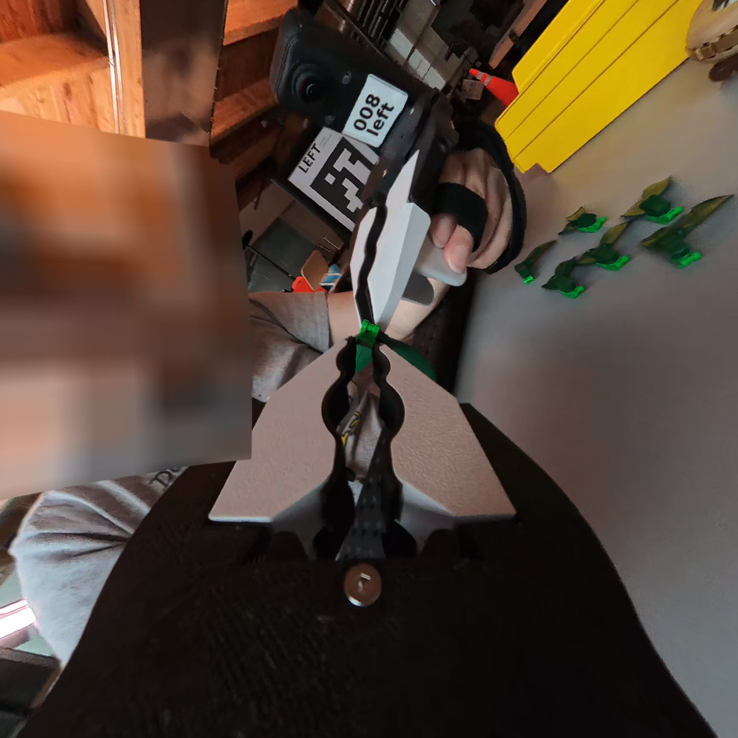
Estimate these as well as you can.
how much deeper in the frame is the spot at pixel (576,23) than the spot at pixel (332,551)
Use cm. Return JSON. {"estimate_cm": 12.7}
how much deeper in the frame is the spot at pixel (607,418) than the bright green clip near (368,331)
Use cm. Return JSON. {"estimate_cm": 3.0}
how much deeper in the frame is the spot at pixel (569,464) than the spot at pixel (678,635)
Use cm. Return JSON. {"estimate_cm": 6.7}
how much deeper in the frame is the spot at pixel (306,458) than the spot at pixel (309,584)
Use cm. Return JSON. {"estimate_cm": 2.7}
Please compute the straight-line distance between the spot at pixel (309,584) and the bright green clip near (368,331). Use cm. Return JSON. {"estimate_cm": 11.2}
